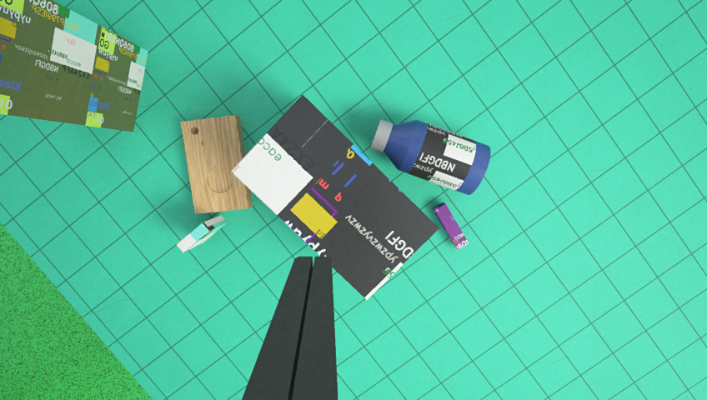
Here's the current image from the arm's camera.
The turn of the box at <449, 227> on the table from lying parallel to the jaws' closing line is 59 degrees.
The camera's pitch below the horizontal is 84 degrees.
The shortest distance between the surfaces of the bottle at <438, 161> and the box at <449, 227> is 2cm.
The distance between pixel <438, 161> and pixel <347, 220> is 11cm.
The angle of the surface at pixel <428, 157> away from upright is 76 degrees.
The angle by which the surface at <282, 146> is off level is 0 degrees.
